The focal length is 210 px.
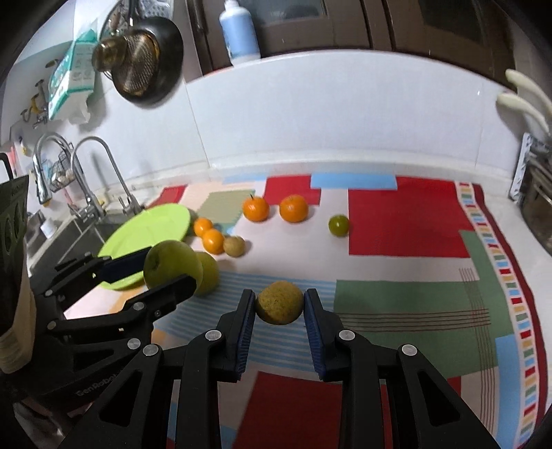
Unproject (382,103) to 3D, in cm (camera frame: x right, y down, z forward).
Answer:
(17.7, -23.0, 27.9)

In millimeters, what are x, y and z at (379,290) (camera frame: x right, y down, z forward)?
(105, 55, 200)

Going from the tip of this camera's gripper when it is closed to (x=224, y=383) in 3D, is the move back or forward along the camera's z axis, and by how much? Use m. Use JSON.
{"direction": "forward", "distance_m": 0.024}

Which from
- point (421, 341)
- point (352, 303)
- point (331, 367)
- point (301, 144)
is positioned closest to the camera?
point (331, 367)

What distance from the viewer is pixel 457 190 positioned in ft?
0.921

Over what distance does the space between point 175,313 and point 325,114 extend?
0.384 metres

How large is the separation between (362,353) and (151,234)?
400mm

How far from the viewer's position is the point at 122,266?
0.447 feet

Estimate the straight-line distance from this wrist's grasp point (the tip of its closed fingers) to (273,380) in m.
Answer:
0.088

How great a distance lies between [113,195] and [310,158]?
700 millimetres

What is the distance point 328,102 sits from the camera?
30.7cm

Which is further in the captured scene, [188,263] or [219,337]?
[188,263]

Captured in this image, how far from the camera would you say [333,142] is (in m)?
0.356

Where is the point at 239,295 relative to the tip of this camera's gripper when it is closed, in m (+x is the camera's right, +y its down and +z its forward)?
(-0.045, 0.028, 0.099)

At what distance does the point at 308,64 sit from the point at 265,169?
225 millimetres

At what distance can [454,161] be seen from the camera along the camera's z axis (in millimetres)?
292

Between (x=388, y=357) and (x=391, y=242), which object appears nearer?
(x=388, y=357)

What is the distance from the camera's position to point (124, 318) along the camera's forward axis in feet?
0.274

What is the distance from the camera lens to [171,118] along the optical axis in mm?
384

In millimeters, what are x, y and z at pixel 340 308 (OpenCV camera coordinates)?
(60, 70, 195)

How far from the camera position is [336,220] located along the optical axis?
0.263m

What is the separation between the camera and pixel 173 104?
35.8 centimetres

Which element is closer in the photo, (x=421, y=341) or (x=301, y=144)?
(x=421, y=341)

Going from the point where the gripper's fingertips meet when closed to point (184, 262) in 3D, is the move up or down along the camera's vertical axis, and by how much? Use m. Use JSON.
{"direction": "up", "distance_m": 0.019}

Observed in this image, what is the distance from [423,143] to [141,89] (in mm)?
581

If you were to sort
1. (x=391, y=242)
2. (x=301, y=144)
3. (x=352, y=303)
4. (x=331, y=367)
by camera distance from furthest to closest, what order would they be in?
1. (x=301, y=144)
2. (x=391, y=242)
3. (x=352, y=303)
4. (x=331, y=367)

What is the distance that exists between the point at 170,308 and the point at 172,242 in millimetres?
52
